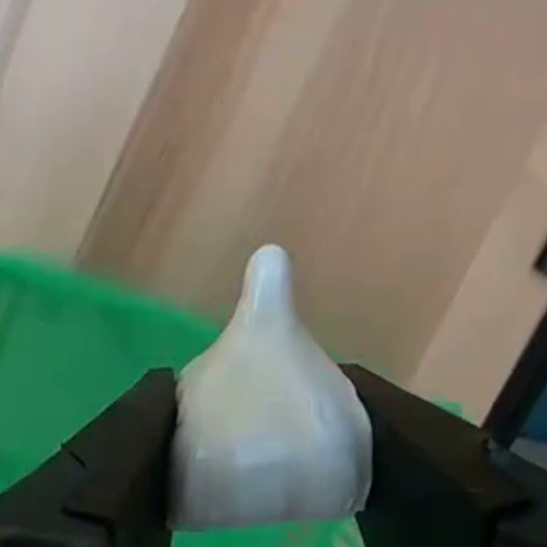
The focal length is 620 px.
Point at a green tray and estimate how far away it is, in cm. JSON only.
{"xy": [57, 335], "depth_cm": 20.5}
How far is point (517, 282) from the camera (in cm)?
24.5
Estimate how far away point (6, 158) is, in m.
0.188
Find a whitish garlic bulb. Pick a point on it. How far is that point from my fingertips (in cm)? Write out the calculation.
Where the fingertips would meet: at (251, 400), depth ≈ 11.0 cm
Whitish garlic bulb: at (271, 440), depth ≈ 8.2 cm
Ahead = object depth - fingertip depth = 8.2 - 11.0 = -2.8 cm
Right of the fingertips ≈ 0.0 cm
Down from the fingertips ≈ 0.1 cm
Distance = √(ahead² + right² + down²) = √((-2.8)² + 0.0² + 0.1²) = 2.8 cm
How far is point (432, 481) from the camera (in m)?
0.069
